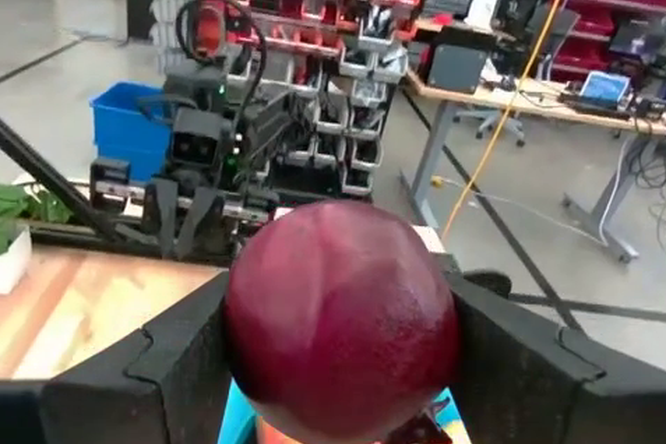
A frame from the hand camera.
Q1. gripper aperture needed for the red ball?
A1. 44 mm

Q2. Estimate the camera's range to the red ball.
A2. 78 mm

